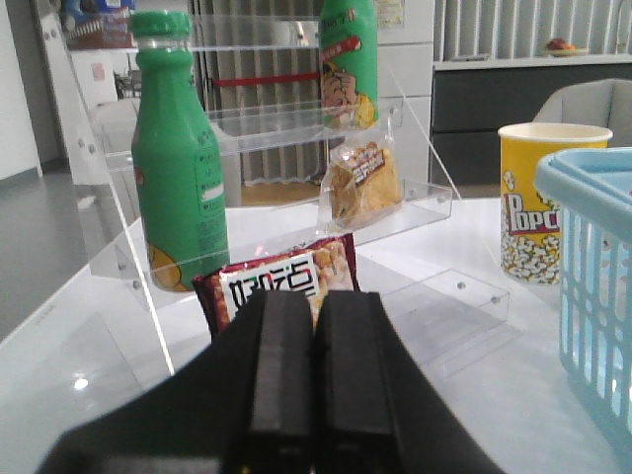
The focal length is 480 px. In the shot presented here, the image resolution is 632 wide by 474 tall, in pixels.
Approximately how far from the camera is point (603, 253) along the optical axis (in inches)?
12.99

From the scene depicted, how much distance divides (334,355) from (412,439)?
22mm

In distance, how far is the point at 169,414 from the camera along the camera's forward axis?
6.8 cm

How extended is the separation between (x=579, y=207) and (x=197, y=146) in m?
0.266

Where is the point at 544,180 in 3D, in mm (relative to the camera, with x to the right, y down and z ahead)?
(171, -26, 366)

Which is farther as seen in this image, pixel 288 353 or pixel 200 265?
pixel 200 265

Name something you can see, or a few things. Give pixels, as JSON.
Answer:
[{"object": "clear-wrapped golden-brown bread", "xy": [364, 184]}]

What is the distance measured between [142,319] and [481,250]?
46.7 cm

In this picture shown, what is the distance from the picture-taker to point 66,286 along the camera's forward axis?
2.083 ft

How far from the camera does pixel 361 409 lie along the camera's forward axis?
7.4cm

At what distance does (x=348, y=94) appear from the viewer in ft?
1.773

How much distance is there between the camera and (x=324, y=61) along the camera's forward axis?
0.543m

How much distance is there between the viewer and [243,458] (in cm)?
7.0

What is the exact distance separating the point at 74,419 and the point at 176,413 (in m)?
0.401

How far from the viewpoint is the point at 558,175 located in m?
0.348

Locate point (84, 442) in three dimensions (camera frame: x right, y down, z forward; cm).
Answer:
(-2.9, 2.8, 6.0)

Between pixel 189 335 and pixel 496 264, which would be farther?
pixel 496 264

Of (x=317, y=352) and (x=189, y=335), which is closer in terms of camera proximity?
(x=317, y=352)
